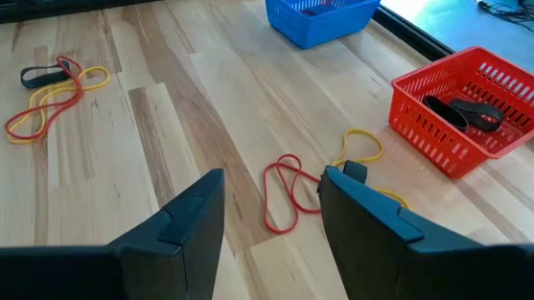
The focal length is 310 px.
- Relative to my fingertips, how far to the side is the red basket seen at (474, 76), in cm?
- 26.3 centimetres right.
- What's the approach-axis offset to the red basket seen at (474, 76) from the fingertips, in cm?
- Approx. 27.5 centimetres.
